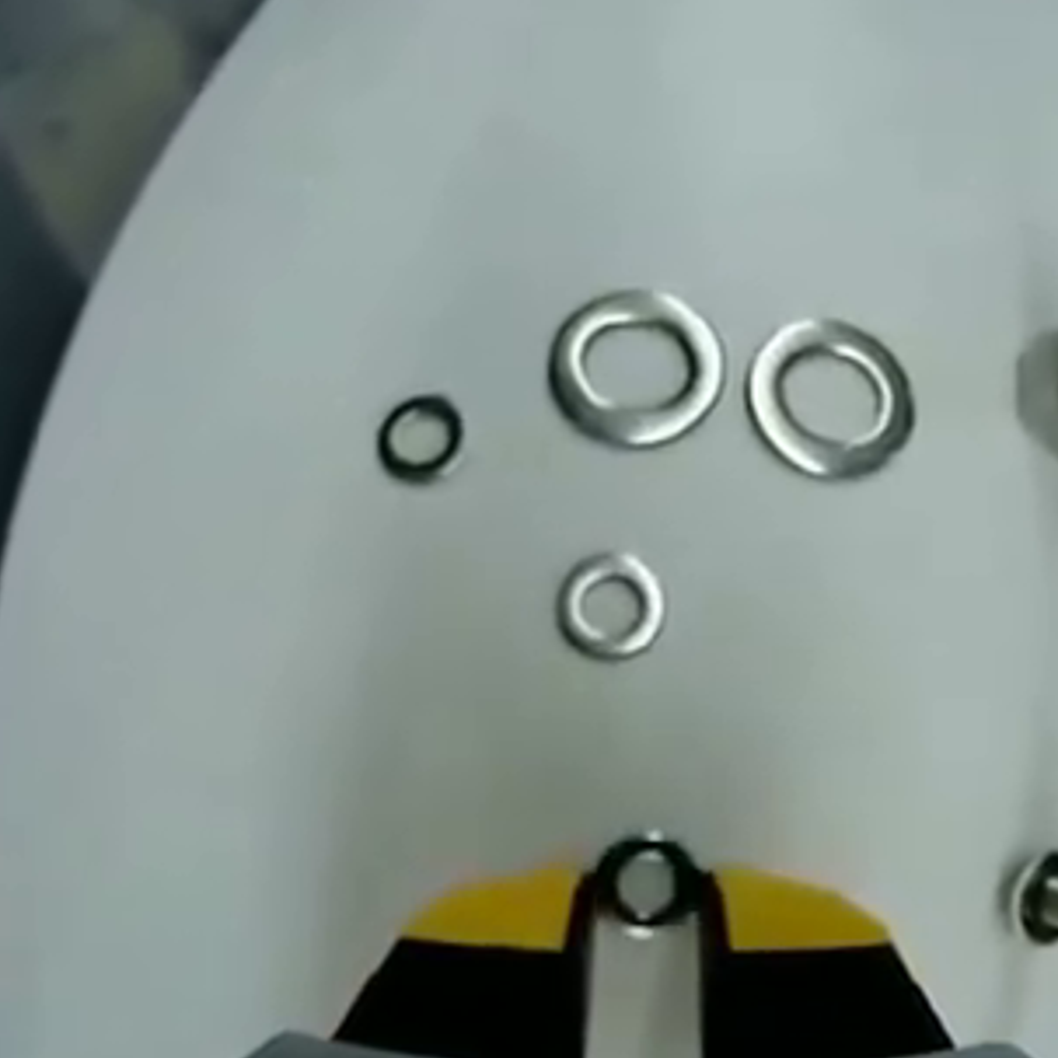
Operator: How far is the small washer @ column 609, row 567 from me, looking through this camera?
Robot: 13.6 centimeters
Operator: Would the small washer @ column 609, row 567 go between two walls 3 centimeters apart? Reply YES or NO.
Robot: YES
